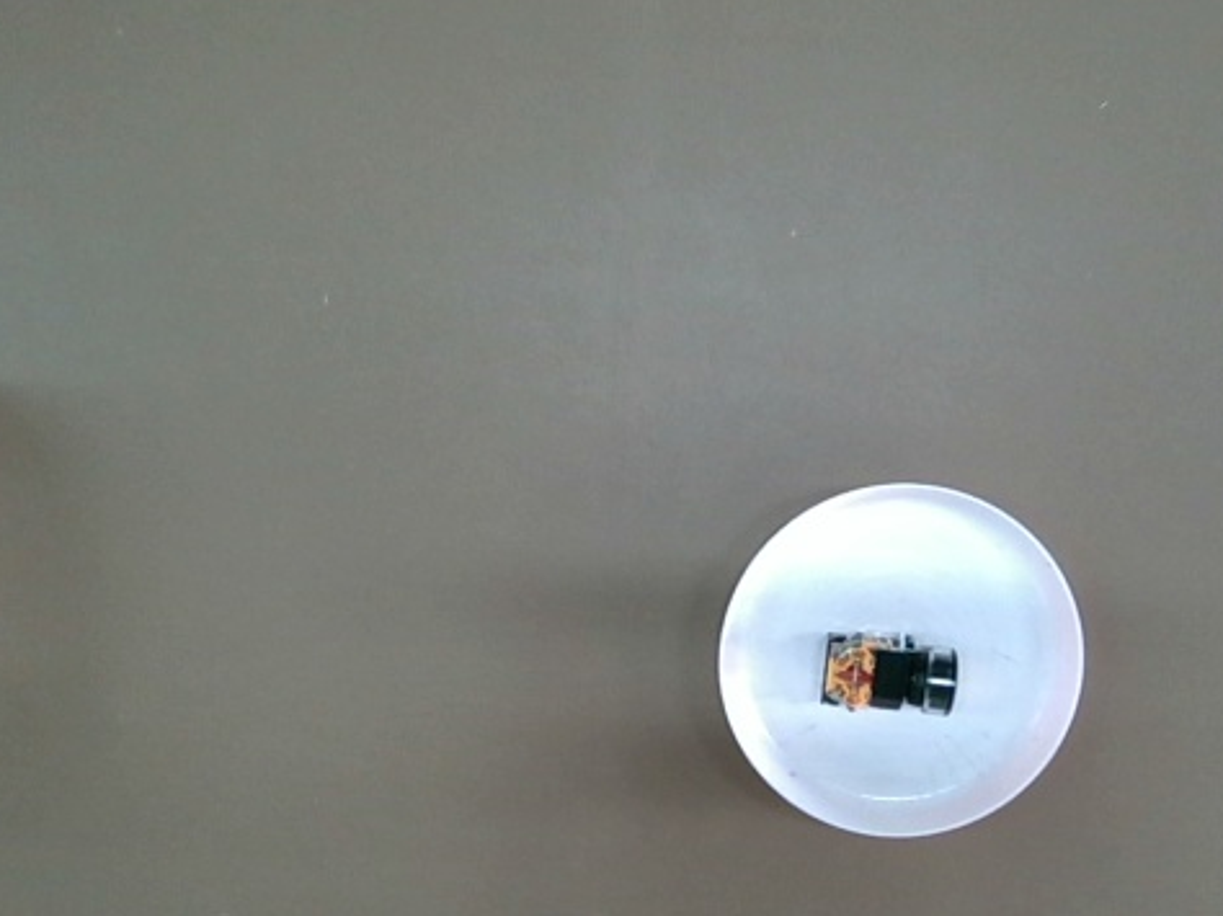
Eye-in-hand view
From this photo, how wide is the plate @ column 906, row 563? Give it in millimetres. Answer: 186 millimeters.
What is the distance between the camera and the plate @ column 906, row 563? Give it in millimetres. Answer: 513 millimeters.
